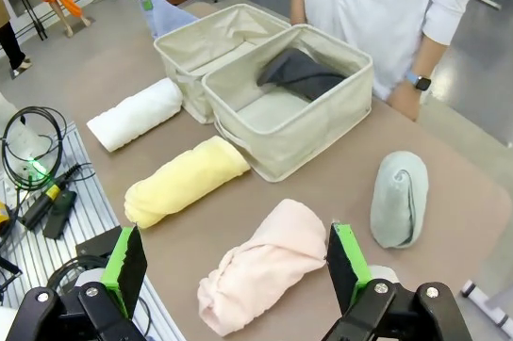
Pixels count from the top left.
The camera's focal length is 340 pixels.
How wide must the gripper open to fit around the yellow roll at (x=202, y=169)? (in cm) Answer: 8.4 cm.
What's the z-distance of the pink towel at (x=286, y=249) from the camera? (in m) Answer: 0.458 m.
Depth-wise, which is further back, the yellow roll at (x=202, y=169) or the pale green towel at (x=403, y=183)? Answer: The yellow roll.
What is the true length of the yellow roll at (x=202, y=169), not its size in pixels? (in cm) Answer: 22.8 cm.
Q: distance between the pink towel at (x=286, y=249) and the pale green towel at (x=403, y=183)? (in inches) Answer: 7.4 in.
